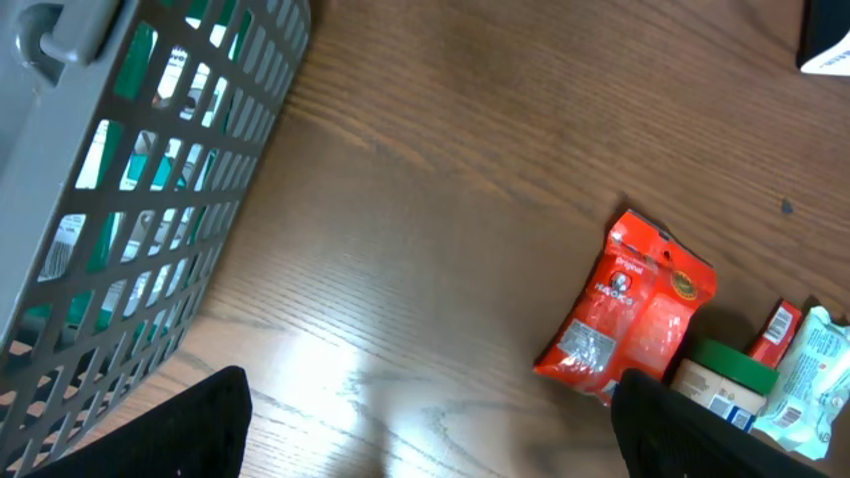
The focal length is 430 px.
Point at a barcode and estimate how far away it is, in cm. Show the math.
Position in the image: (774, 333)
Edges: (771, 340), (787, 311)
Apparent span = √((787 - 771)² + (340 - 311)²) = 33 px
Actual span ≈ 3.2 cm
Distance from the camera = focal length × actual span / apparent span = 430 × 3.2 / 33 = 41.7 cm
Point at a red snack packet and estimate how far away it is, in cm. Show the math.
Position in the image: (620, 333)
Edges: (580, 390), (675, 241)
Apparent span = √((675 - 580)² + (390 - 241)²) = 177 px
Actual span ≈ 16.1 cm
Distance from the camera = focal length × actual span / apparent span = 430 × 16.1 / 177 = 39.1 cm
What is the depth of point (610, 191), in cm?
40.0
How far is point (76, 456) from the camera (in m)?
0.059
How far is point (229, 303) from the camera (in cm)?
39.4
